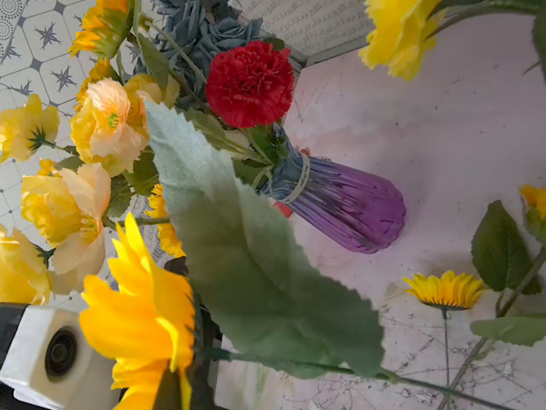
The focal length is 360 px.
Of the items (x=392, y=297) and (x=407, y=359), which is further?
(x=392, y=297)

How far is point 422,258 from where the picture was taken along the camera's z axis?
509 mm

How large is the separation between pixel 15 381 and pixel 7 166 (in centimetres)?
61.0

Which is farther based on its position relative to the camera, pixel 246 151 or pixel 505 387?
pixel 505 387

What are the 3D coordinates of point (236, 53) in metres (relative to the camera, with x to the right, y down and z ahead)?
(-0.031, -0.117, 0.293)

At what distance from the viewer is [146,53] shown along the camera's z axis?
1.000 feet

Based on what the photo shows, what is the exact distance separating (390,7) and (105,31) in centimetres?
23.4

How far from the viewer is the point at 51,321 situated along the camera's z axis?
0.451ft

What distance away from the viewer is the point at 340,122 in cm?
70.4

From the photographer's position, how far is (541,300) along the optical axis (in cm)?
41.5

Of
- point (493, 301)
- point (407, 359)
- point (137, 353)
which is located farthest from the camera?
point (407, 359)

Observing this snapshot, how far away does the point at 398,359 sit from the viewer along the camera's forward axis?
1.621ft

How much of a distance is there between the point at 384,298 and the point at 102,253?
1.363 ft

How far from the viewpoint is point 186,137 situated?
122mm

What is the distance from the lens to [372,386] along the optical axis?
1.660 ft

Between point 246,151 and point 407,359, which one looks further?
point 407,359

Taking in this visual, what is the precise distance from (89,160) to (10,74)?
493 millimetres

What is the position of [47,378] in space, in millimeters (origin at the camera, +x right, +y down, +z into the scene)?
(-93, 68, 135)

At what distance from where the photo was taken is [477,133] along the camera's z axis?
1.668 ft

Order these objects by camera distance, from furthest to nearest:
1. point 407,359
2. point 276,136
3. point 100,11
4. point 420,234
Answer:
point 420,234 > point 407,359 > point 276,136 > point 100,11

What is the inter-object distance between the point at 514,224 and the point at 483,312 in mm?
89

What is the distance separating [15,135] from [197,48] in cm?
21.1

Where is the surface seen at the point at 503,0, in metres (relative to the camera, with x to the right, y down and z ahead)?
(0.084, -0.073, 0.160)
